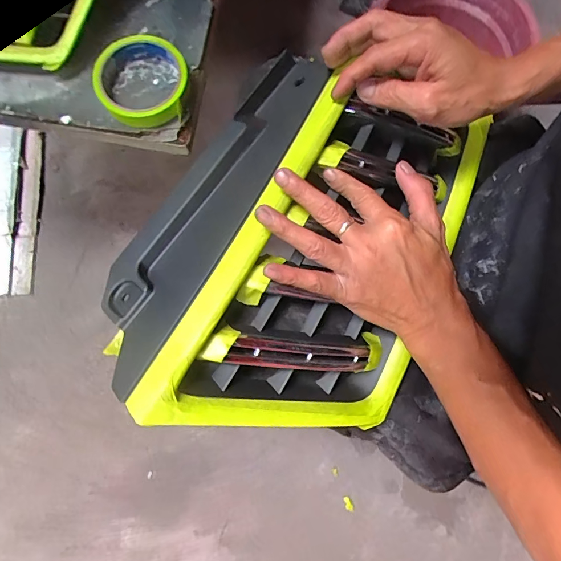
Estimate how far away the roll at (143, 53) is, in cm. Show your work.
Edges: (91, 79), (189, 79)
Physical span: about 9.9 cm
Span in pixels = 189 - 91 = 98 px
Focal length: about 370 px
Distance = focal length * physical span / span in pixels = 370 * 9.9 / 98 = 37.4 cm
